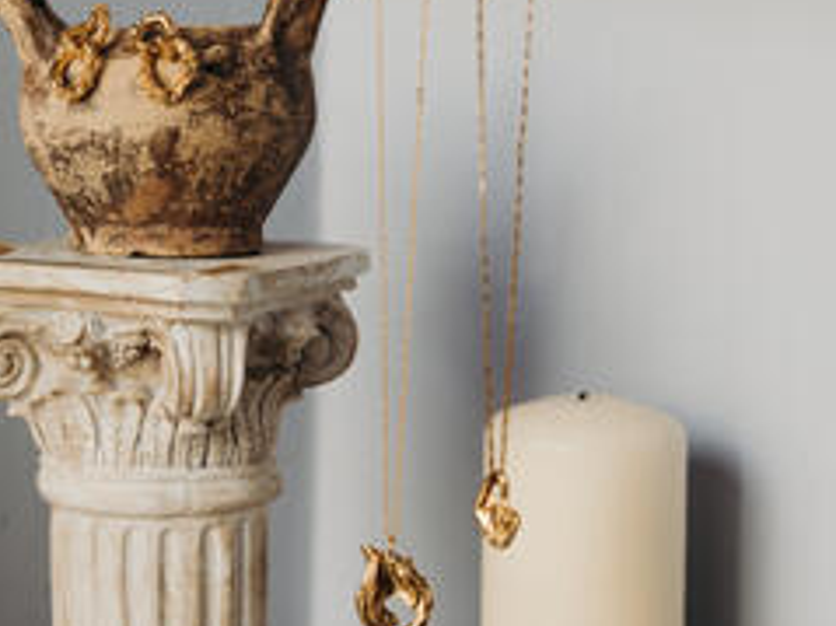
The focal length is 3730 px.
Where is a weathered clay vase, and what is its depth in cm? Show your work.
Position in the image: (166, 110)
Endpoints: (22, 120), (313, 103)
Apparent size = √((313 − 22)² + (120 − 103)²) = 291 px
True size ≈ 8.2 cm
Depth = focal length × true size / apparent size = 3730 × 8.2 / 291 = 105.1 cm
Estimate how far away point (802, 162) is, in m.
1.110
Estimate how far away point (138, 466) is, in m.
1.060
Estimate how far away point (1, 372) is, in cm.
106.3
